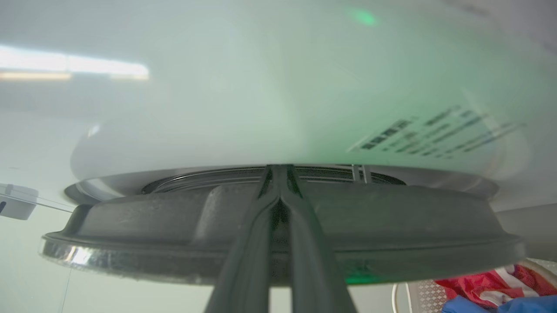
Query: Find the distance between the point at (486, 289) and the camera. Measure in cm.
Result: 35.8 centimeters
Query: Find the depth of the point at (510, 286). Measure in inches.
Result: 13.5 inches
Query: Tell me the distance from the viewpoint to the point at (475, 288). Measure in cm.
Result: 37.5 centimeters
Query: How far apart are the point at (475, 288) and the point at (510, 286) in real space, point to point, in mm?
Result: 53 millimeters
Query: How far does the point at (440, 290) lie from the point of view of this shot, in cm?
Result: 48.4 centimeters
